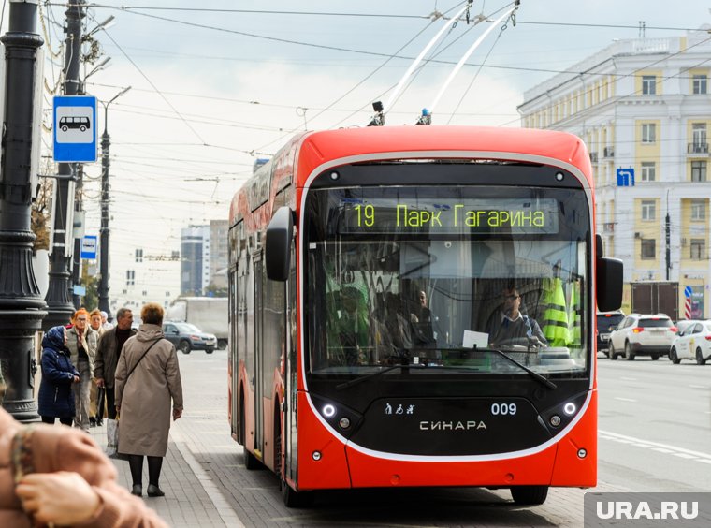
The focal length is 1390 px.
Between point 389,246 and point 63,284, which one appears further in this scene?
point 63,284

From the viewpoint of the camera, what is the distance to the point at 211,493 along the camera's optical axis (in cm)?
1148

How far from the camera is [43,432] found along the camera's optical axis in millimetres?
2797

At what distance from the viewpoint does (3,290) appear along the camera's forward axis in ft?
39.8

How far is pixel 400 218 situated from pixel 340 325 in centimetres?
87

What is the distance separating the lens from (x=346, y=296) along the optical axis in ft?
31.9

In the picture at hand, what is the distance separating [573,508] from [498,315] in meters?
2.06

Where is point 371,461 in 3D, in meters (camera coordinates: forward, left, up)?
(9.55, -0.11, -1.35)

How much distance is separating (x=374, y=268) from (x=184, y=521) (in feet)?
7.30

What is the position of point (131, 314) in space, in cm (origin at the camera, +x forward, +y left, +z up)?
(1388, 224, -50)

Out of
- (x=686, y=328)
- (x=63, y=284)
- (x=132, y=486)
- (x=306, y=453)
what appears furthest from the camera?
(x=686, y=328)

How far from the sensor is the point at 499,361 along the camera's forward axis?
975 cm

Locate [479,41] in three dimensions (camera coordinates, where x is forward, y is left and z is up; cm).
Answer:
(1734, -155, 277)

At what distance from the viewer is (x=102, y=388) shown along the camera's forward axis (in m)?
14.9

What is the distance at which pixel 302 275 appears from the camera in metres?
9.77

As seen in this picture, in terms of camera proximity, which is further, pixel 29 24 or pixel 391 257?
pixel 29 24

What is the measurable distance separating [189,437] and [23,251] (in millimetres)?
6499

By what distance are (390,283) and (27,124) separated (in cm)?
390

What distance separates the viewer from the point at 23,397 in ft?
41.1

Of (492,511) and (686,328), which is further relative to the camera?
(686,328)

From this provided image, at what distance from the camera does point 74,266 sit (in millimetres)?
42625

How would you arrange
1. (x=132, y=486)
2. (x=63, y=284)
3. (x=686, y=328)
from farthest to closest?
(x=686, y=328)
(x=63, y=284)
(x=132, y=486)

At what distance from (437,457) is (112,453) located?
299cm
